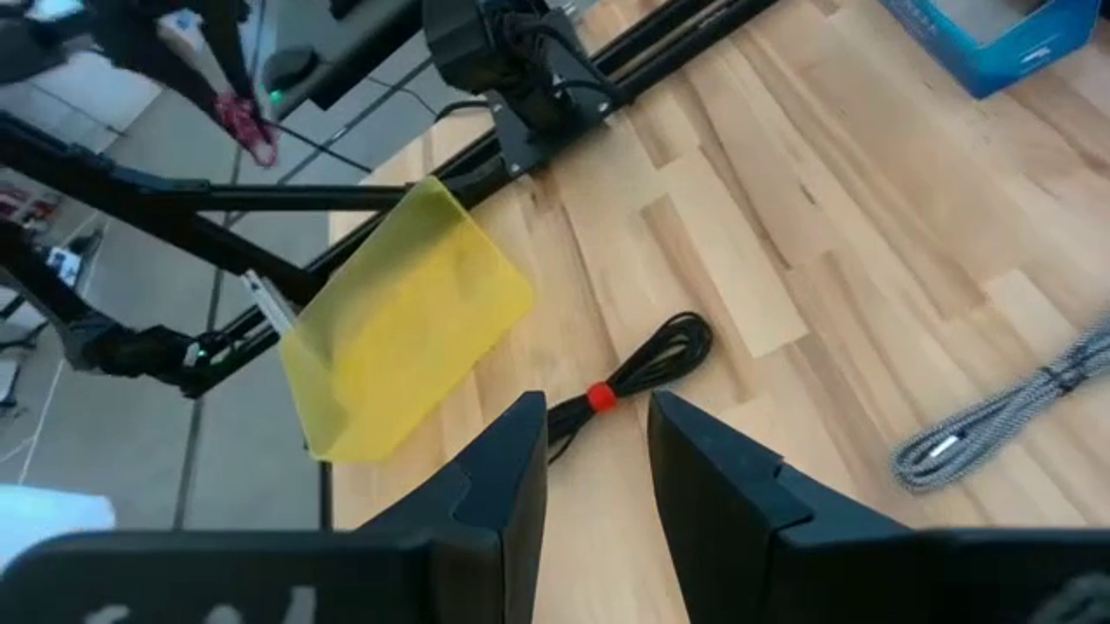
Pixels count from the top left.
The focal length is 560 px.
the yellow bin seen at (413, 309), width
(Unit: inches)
10.4 in.

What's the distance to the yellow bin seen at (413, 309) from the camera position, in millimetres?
621 mm.

